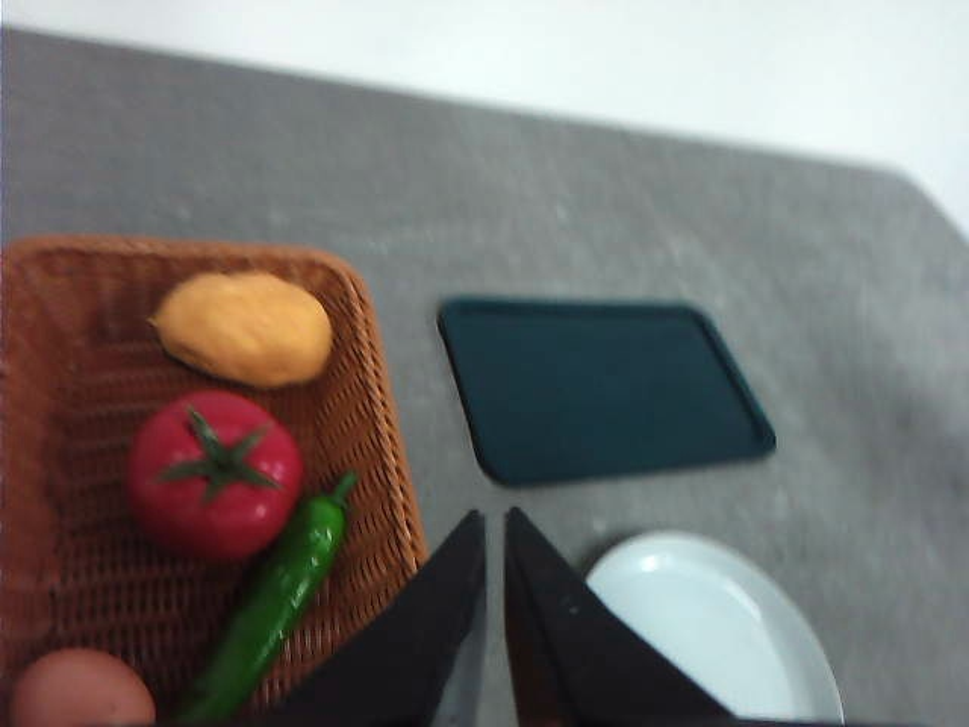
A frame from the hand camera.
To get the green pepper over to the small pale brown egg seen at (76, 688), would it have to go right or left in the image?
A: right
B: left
B
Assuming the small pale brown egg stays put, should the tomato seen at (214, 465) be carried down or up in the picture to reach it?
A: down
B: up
A
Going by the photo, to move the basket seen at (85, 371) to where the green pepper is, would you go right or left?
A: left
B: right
B
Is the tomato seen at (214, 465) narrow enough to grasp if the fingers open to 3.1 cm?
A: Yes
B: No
B
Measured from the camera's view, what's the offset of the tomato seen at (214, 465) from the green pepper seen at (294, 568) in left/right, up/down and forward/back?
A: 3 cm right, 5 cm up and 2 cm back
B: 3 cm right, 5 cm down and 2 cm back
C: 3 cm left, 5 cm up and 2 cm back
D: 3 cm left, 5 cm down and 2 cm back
C
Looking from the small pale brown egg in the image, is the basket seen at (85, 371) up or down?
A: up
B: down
A
